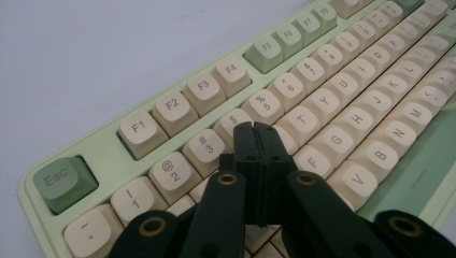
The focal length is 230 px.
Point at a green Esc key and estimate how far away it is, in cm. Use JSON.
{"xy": [63, 180], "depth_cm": 9.5}
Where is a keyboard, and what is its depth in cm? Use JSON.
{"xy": [342, 77], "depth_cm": 13.6}
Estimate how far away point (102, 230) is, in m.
0.09
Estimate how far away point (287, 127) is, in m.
0.12
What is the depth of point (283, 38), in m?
0.14
